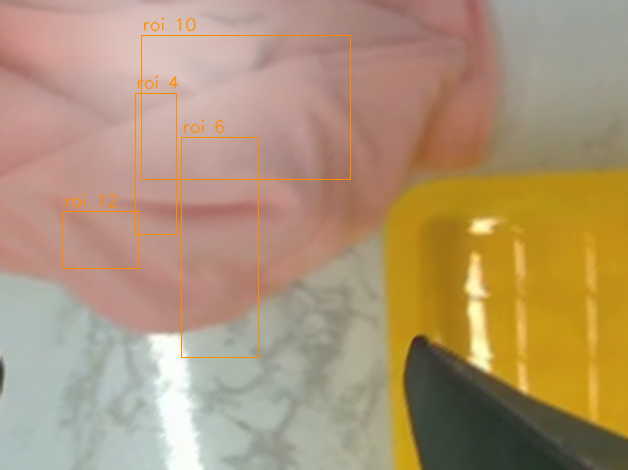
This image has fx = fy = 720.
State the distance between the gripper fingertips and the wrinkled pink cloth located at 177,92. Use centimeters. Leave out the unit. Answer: 15.9
